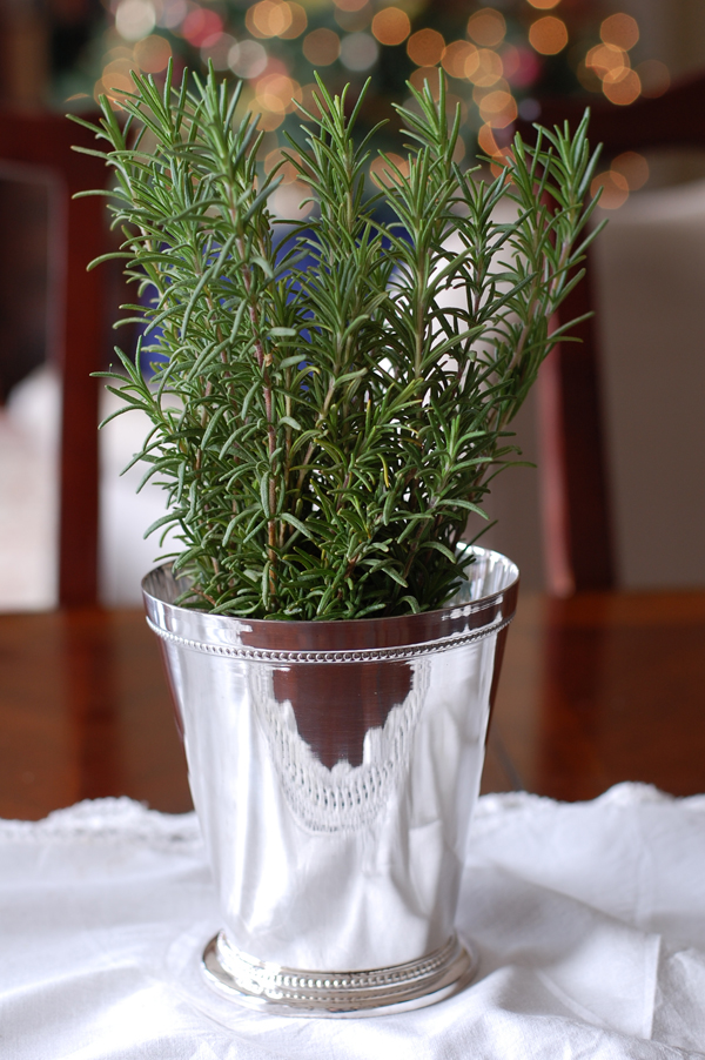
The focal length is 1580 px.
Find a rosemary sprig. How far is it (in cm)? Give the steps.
Location: (333, 343)
Edge pixels: (319, 616), (342, 94)
Size in the image = √((342 - 319)² + (616 - 94)²) = 523 px
Actual size ≈ 13.5 cm
Distance from the camera = focal length × actual size / size in the image = 1580 × 13.5 / 523 = 40.8 cm
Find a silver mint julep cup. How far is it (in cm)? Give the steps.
Location: (336, 791)
Edge pixels: (329, 1013), (343, 622)
Size in the image = √((343 - 329)² + (1013 - 622)²) = 391 px
Actual size ≈ 10.7 cm
Distance from the camera = focal length × actual size / size in the image = 1580 × 10.7 / 391 = 43.2 cm
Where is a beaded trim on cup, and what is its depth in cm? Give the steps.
Location: (330, 653)
Edge pixels: (158, 636), (507, 625)
Size in the image = √((507 - 158)² + (636 - 625)²) = 349 px
Actual size ≈ 9.0 cm
Distance from the camera = focal length × actual size / size in the image = 1580 × 9.0 / 349 = 40.7 cm
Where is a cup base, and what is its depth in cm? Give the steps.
Location: (336, 985)
Edge pixels: (207, 980), (468, 983)
Size in the image = √((468 - 207)² + (983 - 980)²) = 261 px
Actual size ≈ 7.2 cm
Distance from the camera = focal length × actual size / size in the image = 1580 × 7.2 / 261 = 43.6 cm
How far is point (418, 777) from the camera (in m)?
0.427
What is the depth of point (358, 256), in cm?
38.9
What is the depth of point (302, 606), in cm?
41.7
